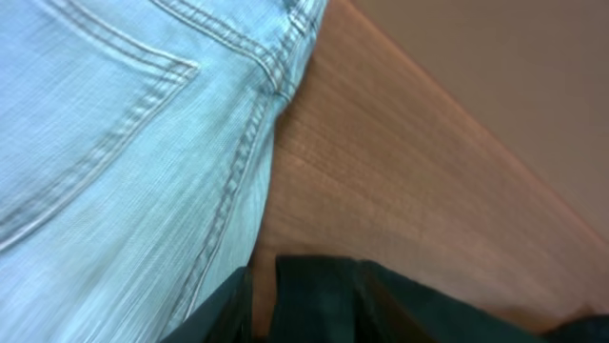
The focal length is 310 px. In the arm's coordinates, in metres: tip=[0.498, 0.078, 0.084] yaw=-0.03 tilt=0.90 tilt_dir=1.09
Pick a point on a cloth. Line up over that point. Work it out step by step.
Cloth: pixel (148, 85)
Spot straight below the gripper: (219, 278)
Error right in the picture ≈ -0.053 m
Error up in the picture ≈ 0.085 m
Picture right, in the arm's axes = (cos(yaw), sin(yaw)) = (cos(-0.03), sin(-0.03)) = (1.000, -0.030)
Picture up, in the arm's axes = (-sin(yaw), cos(yaw)) = (0.030, 1.000)
Move = error right × picture right + error up × picture up = -0.053 × (1.000, -0.030) + 0.085 × (0.030, 1.000) = (-0.050, 0.087) m
Target = tip + move = (0.498, 0.078) + (-0.050, 0.087) = (0.448, 0.165) m
Length of the move = √((-0.050)² + 0.087²) = 0.100 m
Lined up before moving (within 0.02 m)? 0.100 ≥ 0.02, so no
